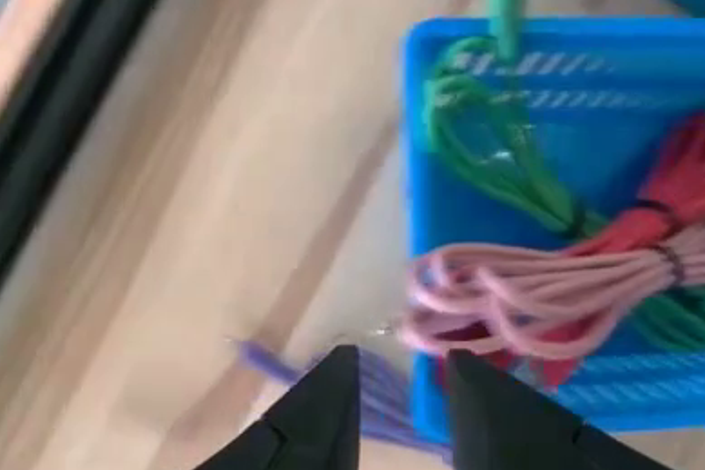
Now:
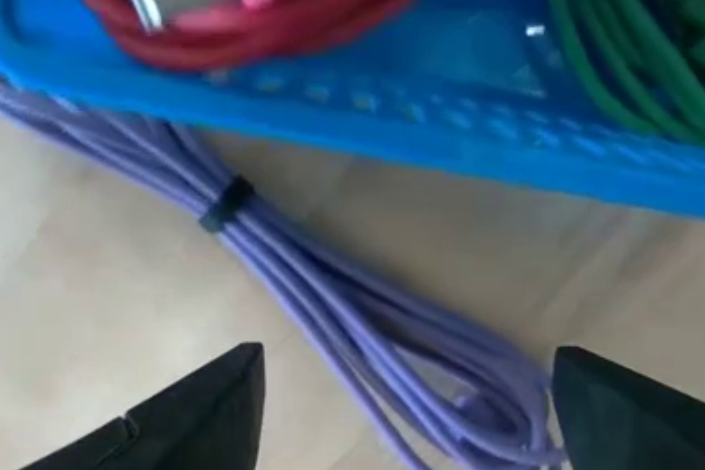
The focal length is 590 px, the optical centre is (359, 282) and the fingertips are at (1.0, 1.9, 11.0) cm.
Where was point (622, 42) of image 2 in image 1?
[663, 314]
